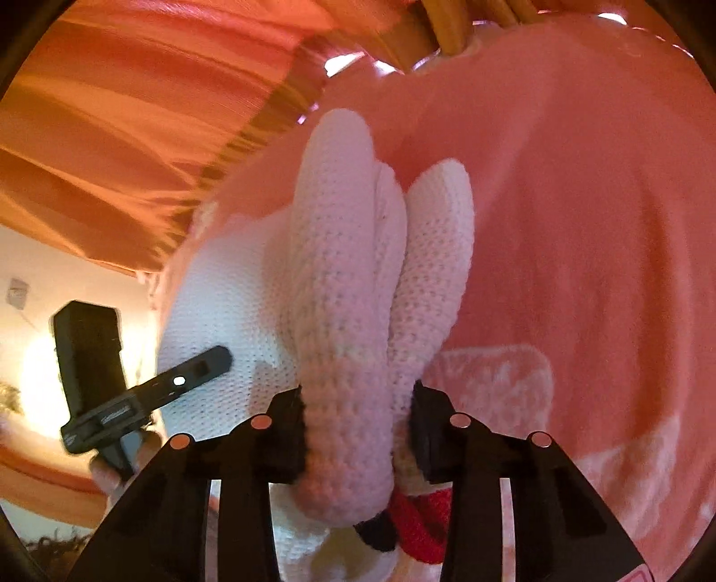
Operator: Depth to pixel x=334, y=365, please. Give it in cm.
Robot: 9 cm
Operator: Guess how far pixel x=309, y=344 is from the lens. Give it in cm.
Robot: 9 cm
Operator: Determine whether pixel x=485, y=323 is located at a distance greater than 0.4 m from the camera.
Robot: no
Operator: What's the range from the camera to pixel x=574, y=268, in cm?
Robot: 14 cm
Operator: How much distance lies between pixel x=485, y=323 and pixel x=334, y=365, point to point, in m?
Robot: 0.12 m
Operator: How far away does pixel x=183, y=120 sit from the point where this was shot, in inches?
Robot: 13 in
